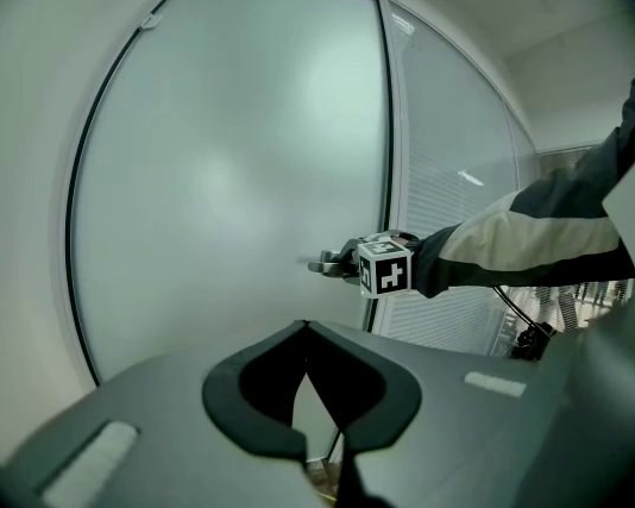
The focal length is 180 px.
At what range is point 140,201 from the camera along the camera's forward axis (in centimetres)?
27.8

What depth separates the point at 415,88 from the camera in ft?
1.479

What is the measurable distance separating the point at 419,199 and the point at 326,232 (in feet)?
1.044

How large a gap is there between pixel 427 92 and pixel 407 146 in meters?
0.333

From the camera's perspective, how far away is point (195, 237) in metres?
0.333

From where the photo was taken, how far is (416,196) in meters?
0.492

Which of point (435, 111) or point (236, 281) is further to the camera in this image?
point (435, 111)

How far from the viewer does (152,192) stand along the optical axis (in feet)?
0.936

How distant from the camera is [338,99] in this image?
387 mm

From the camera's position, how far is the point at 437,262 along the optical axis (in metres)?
0.227

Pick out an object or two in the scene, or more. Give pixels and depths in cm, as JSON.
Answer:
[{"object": "door", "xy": [233, 174], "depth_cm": 34.0}]

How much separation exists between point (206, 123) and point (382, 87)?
1.740 ft

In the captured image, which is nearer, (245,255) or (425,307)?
(245,255)

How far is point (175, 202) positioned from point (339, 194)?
37.9 centimetres

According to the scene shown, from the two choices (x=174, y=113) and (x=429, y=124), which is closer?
(x=174, y=113)

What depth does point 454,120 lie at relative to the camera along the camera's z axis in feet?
1.752

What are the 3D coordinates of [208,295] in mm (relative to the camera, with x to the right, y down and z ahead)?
(-241, 97, 358)

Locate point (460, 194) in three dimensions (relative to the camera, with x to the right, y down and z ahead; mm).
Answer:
(554, -217, 573)
